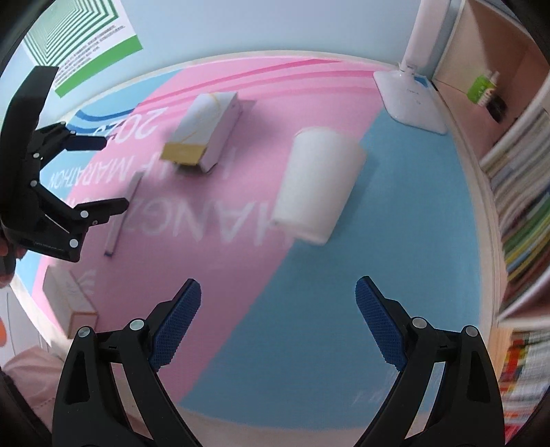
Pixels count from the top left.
(1) Give the 3D distance separating the spot at pixel (x=288, y=180) and the spot at pixel (x=227, y=176). (in cm) Roughly is fine.
Solution: 9 centimetres
(2) Estimate the distance between the camera and the spot at pixel (x=298, y=151). (in cm) Roughly is fine.
Solution: 18 centimetres
(3) Between the spot at pixel (x=272, y=390) and the spot at pixel (x=312, y=103), what's closest to the camera?
Solution: the spot at pixel (x=272, y=390)
(4) The spot at pixel (x=291, y=218) is it farther from camera than the spot at pixel (x=368, y=89)? (Y/N)
Solution: N
(5) Checking: how far is the spot at pixel (x=298, y=151) from the spot at pixel (x=312, y=103)? (in cm) Roughly is fine.
Solution: 15 centimetres
